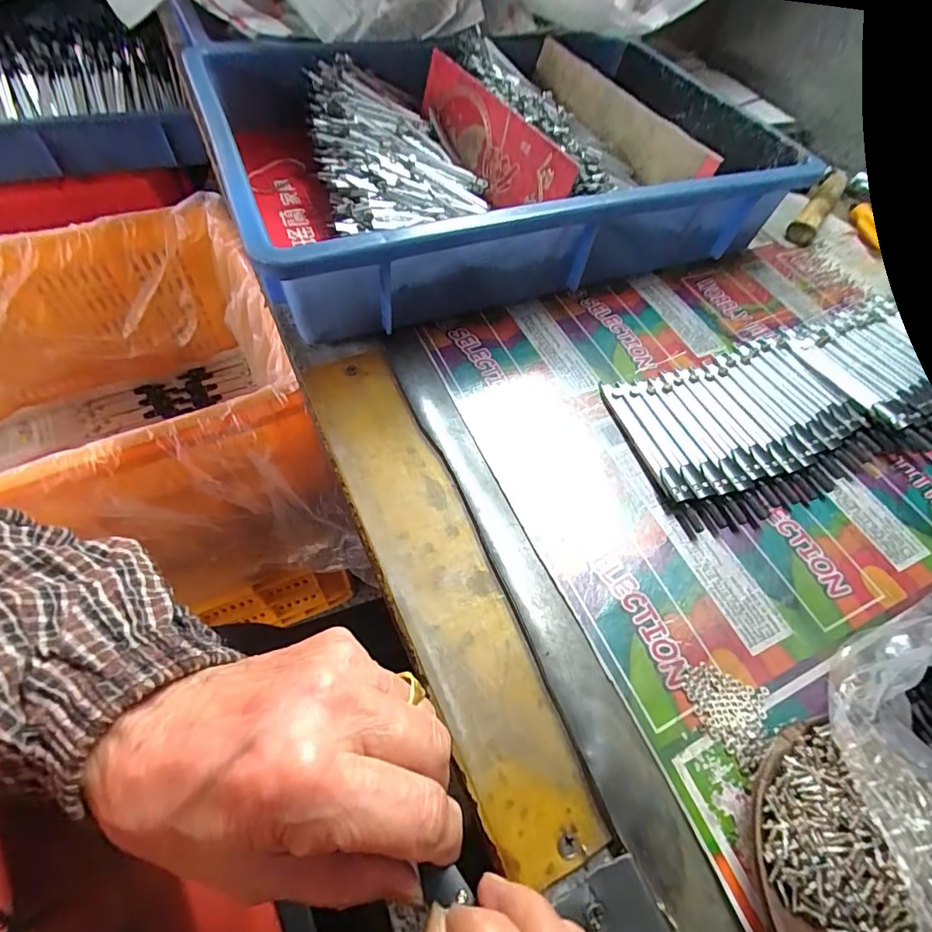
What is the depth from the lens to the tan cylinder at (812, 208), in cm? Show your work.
Edge pixels: (840, 170), (792, 244)
Real size parallel to the image plane ≈ 8.6 cm
Size in the image = √((840 − 792)² + (244 − 170)²) = 88 px
Focal length ≈ 470 px
Distance from the camera = focal length × real size / size in the image = 470 × 8.6 / 88 = 45.9 cm
